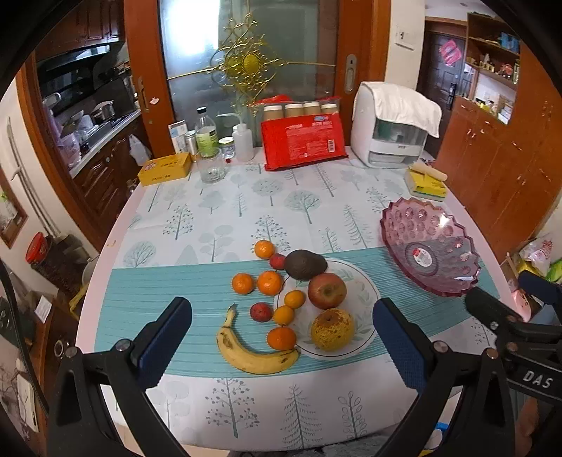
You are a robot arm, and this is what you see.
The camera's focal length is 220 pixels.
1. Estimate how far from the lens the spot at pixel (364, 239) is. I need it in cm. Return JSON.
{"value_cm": 47.6}
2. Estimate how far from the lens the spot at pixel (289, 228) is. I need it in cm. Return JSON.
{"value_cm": 49.9}
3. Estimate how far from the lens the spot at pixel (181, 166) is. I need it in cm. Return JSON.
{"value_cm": 62.6}
